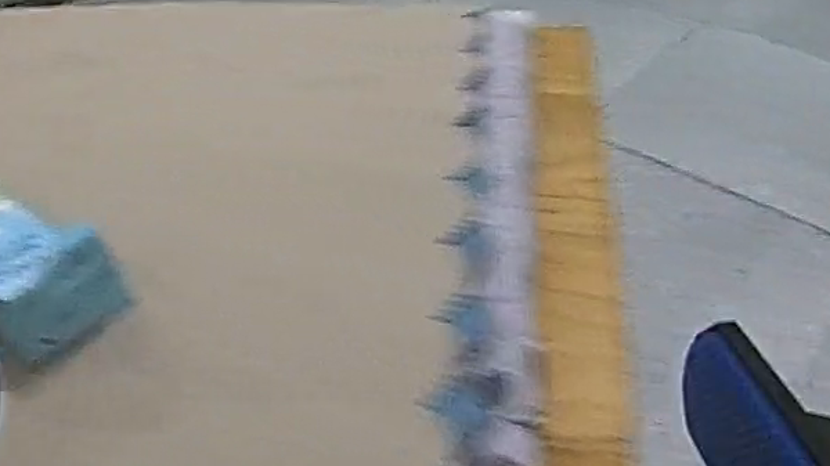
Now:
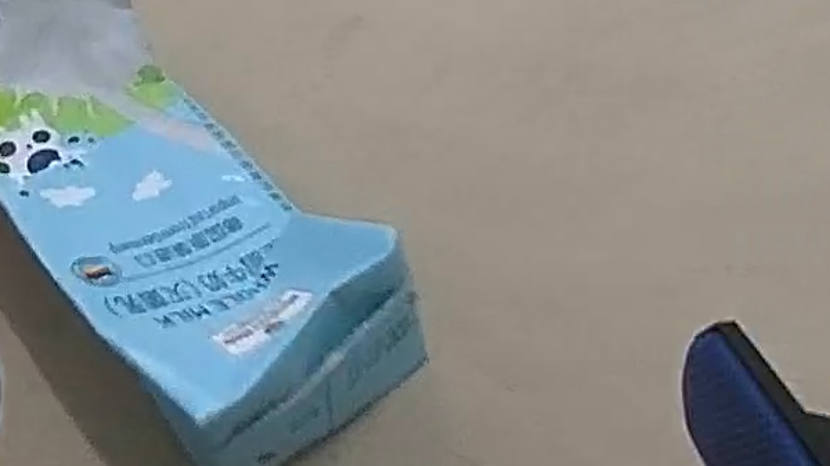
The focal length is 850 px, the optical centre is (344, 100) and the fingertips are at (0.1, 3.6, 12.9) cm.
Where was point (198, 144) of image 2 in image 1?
[18, 215]
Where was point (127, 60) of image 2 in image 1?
out of view
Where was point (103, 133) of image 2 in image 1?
out of view
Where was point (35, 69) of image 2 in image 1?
out of view
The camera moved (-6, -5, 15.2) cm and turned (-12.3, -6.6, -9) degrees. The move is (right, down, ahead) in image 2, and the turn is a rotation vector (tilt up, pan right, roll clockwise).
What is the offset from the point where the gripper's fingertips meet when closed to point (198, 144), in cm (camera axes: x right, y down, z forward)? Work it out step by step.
In image 1: (18, 215)
Lens distortion: noticeable, but triangulation still works here
With the camera's turn undone = (18, 215) rotated by (12.3, 6.6, 9) degrees = (127, -12)
Parallax in y = -12 - 144 = -156 px
Pixels from centre = -12 - 100 = -112 px
Depth = (focal length × move down - pixels from centre × move ahead) / parallax = (850 × (-5) - (-112) × 15.2) / (-156) = (-4250 - (-1702.4)) / (-156) = -2547.6 / (-156) = 16.3 cm
Right of the camera = (x - centre x) × depth / focal length = (198 - 344) × 16.3 / 850 = -2.8 cm
Down from the camera = (y - centre y) × depth / focal length = (144 - 100) × 16.3 / 850 = 0.8 cm
Offset = (right, down, depth) - fingertips = (-2.8, 0.8, 16.3) - (0.1, 3.6, 12.9) = (-2.9, -2.8, 3.4) cm
Between the fingers? no
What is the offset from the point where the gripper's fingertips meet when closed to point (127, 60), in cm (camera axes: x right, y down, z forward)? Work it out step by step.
In image 1: out of view, so can't triangulate
Depth by eye ≈ 17.7 cm
Right of the camera = (x - centre x) × depth / focal length = (127 - 344) × 17.7 / 850 = -4.5 cm
Down from the camera = (y - centre y) × depth / focal length = (60 - 100) × 17.7 / 850 = -0.8 cm
Offset = (right, down, depth) - fingertips = (-4.5, -0.8, 17.7) - (0.1, 3.6, 12.9) = (-4.6, -4.4, 4.8) cm
Between the fingers? no
